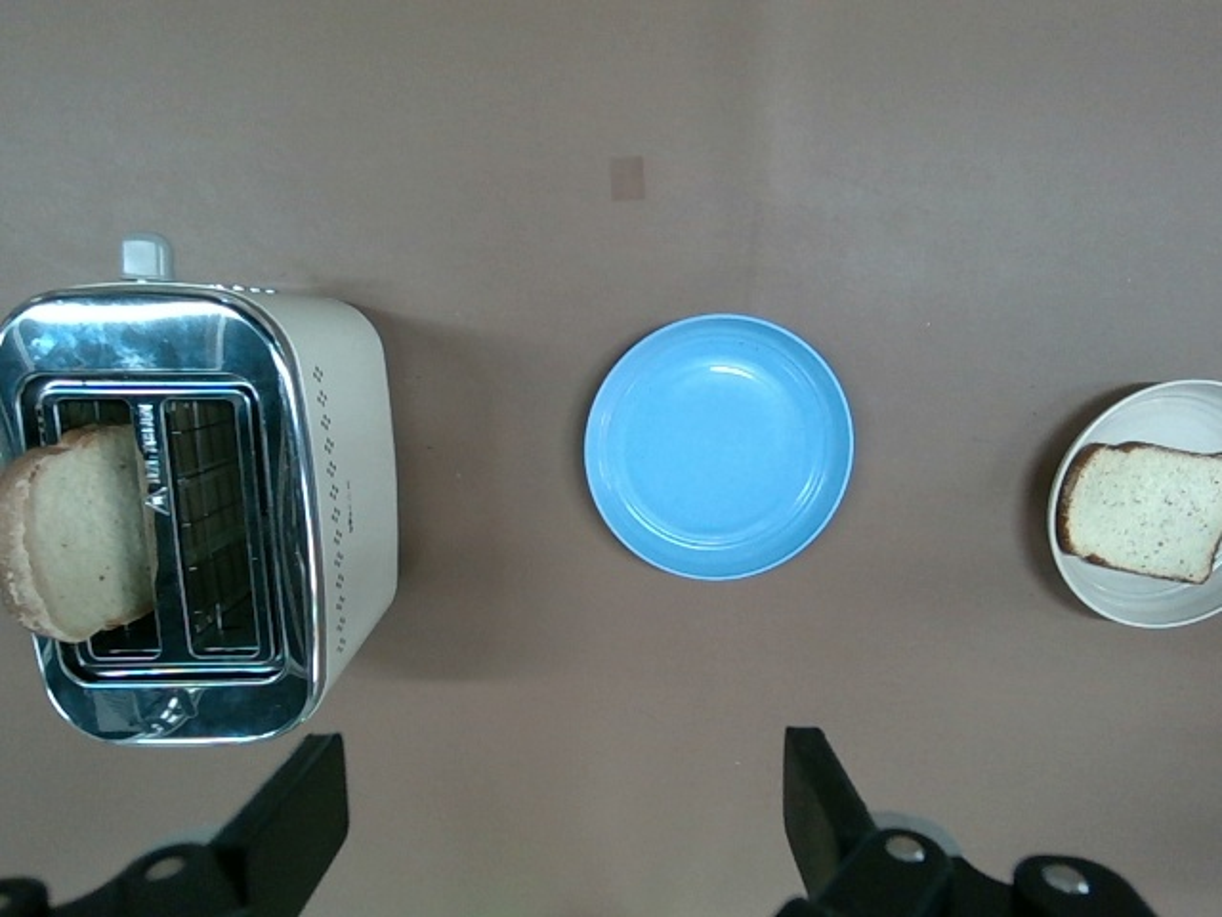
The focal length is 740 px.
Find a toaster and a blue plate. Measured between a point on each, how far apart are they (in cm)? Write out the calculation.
Toaster: pixel (252, 396), depth: about 36.8 cm
Blue plate: pixel (718, 430), depth: about 55.8 cm
Offset across the image: about 25.9 cm
Depth offset = 55.8 - 36.8 = 19.0 cm
Total distance = sqrt(offset across the image^2 + depth offset^2) = sqrt(25.9^2 + 19.0^2) = 32.1 cm
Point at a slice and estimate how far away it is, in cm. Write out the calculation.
Pixel: (1138, 505)
Edge pixels: (1131, 571), (1151, 445)
Size in the image = sqrt((1151 - 1131)^2 + (571 - 445)^2) = 128 px
Physical size: about 10.0 cm
Depth = focal length * physical size / size in the image = 740 * 10.0 / 128 = 57.8 cm
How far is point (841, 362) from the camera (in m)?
0.558
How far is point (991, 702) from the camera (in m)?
0.617
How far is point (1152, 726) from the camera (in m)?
0.628
